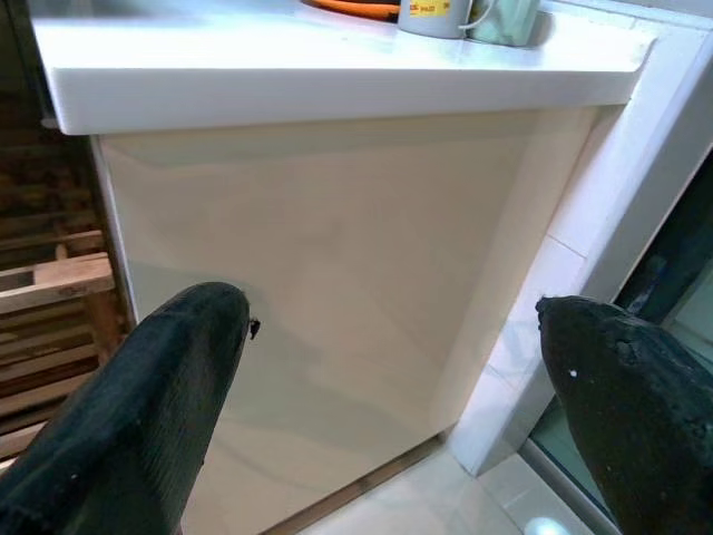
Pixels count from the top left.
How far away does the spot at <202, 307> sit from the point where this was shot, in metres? 0.080 metres
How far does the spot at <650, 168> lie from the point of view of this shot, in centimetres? 56.0 centimetres
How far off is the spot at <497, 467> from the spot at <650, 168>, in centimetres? 69.9 centimetres
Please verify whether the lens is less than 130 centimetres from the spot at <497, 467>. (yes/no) yes
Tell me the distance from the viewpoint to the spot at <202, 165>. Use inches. 12.1 inches
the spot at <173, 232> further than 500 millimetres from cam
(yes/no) no
